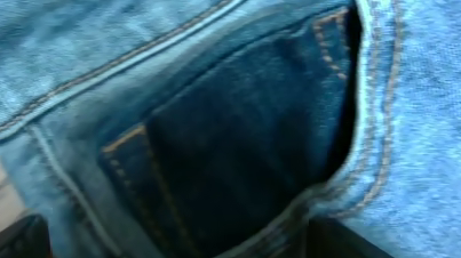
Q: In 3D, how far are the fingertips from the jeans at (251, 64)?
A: around 0.050 m
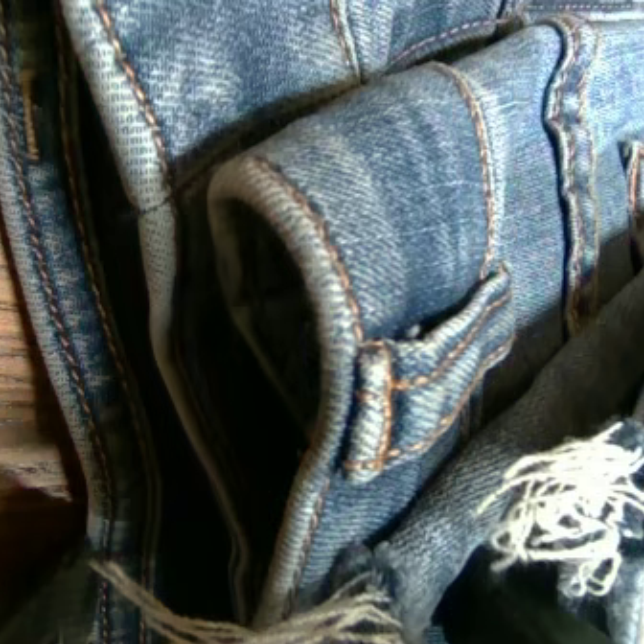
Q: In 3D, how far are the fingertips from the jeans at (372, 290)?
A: around 0.049 m
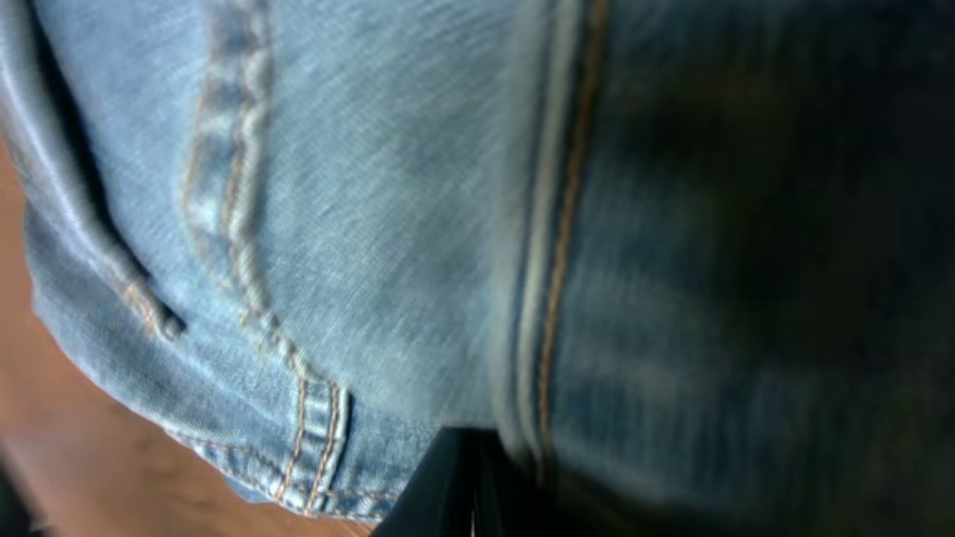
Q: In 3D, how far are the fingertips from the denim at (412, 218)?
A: around 0.048 m
